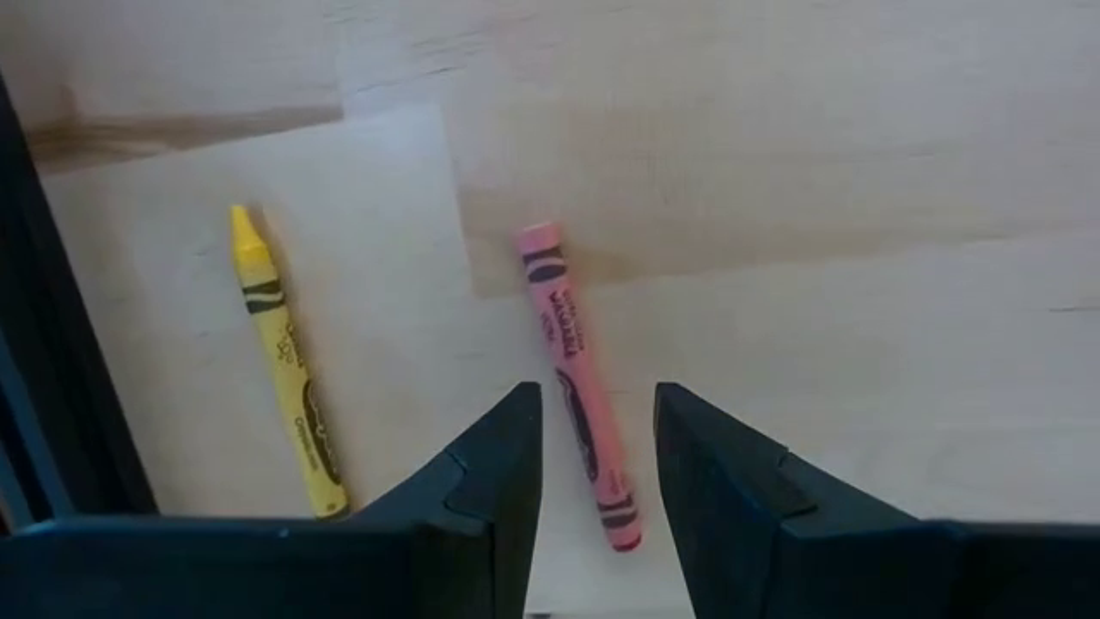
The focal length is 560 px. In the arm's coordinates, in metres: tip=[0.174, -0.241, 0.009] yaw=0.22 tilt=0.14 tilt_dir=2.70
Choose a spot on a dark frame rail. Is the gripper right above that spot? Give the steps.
Dark frame rail: pixel (42, 327)
Going straight down, the gripper lands at: (608, 370)
Gap right in the picture ≈ -0.147 m
Gap up in the picture ≈ 0.006 m
Picture right, in the arm's axes = (cos(yaw), sin(yaw)) = (cos(0.22), sin(0.22)) = (0.976, 0.218)
Picture up, in the arm's axes = (-sin(yaw), cos(yaw)) = (-0.218, 0.976)
Move = gap right * picture right + gap up * picture up = -0.147 * (0.976, 0.218) + 0.006 * (-0.218, 0.976) = (-0.145, -0.026) m
Target = tip + move = (0.174, -0.241) + (-0.145, -0.026) = (0.029, -0.267) m
Length of the move = sqrt((-0.145)^2 + (-0.026)^2) = 0.147 m
Lined up (within 0.02 m)? 0.147 >= 0.02, so no
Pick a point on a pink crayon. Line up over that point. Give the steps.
Pink crayon: pixel (576, 404)
Going straight down, the gripper lands at: (608, 370)
Gap right in the picture ≈ -0.007 m
Gap up in the picture ≈ -0.008 m
Picture right, in the arm's axes = (cos(yaw), sin(yaw)) = (cos(0.22), sin(0.22)) = (0.976, 0.218)
Picture up, in the arm's axes = (-sin(yaw), cos(yaw)) = (-0.218, 0.976)
Move = gap right * picture right + gap up * picture up = -0.007 * (0.976, 0.218) + (-0.008) * (-0.218, 0.976) = (-0.005, -0.009) m
Target = tip + move = (0.174, -0.241) + (-0.005, -0.009) = (0.169, -0.250) m
Length of the move = sqrt((-0.005)^2 + (-0.009)^2) = 0.010 m
Lined up before moving (within 0.02 m)? 0.010 < 0.02, so yes
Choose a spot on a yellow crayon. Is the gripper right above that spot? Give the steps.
Yellow crayon: pixel (282, 360)
Going straight down, the gripper lands at: (608, 370)
Gap right in the picture ≈ -0.083 m
Gap up in the picture ≈ -0.001 m
Picture right, in the arm's axes = (cos(yaw), sin(yaw)) = (cos(0.22), sin(0.22)) = (0.976, 0.218)
Picture up, in the arm's axes = (-sin(yaw), cos(yaw)) = (-0.218, 0.976)
Move = gap right * picture right + gap up * picture up = -0.083 * (0.976, 0.218) + (-0.001) * (-0.218, 0.976) = (-0.081, -0.019) m
Target = tip + move = (0.174, -0.241) + (-0.081, -0.019) = (0.093, -0.260) m
Length of the move = sqrt((-0.081)^2 + (-0.019)^2) = 0.083 m
Lined up (within 0.02 m)? 0.083 >= 0.02, so no
